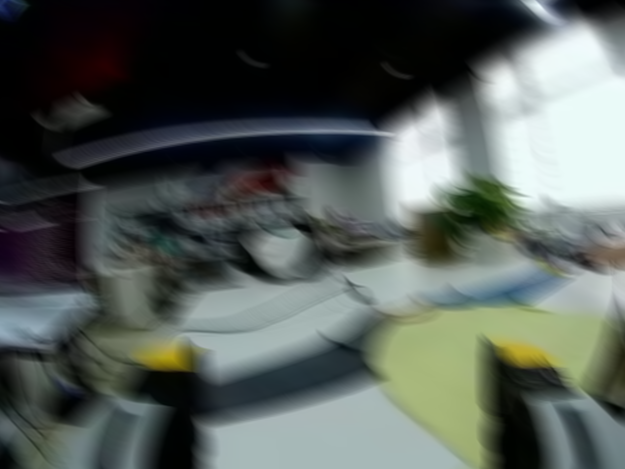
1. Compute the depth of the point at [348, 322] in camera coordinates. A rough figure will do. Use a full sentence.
The distance between the camera and the point at [348, 322] comes out to 0.5m.
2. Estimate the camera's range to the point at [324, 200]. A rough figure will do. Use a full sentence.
The point at [324, 200] sits 5.5m from the camera.
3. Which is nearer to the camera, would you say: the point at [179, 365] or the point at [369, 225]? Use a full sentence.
Between the point at [179, 365] and the point at [369, 225], the one that comes first in depth is the point at [179, 365].
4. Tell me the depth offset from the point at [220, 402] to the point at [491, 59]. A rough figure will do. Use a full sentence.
The additional distance from the camera to the point at [491, 59], beyond the point at [220, 402], is 1.6m.
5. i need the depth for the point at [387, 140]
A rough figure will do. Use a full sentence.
The distance from the camera to the point at [387, 140] is 4.5m.
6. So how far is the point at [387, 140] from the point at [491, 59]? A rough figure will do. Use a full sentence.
Between the point at [387, 140] and the point at [491, 59], the distance is 2.6m.
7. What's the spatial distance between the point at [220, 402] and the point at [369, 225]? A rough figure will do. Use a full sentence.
The 3D distance between the point at [220, 402] and the point at [369, 225] comes to 5.4m.
